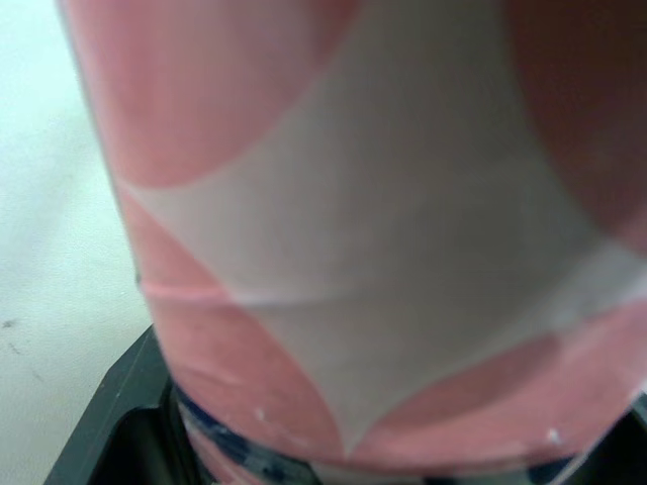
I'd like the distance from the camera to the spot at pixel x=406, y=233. 82 mm
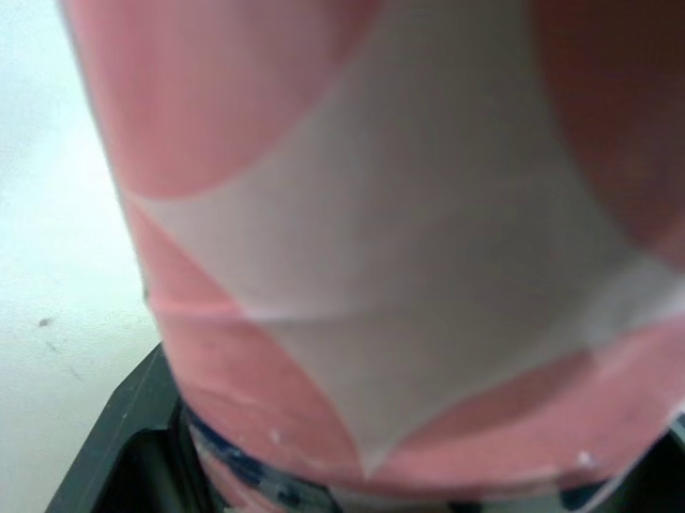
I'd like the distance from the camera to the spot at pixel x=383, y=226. 101 mm
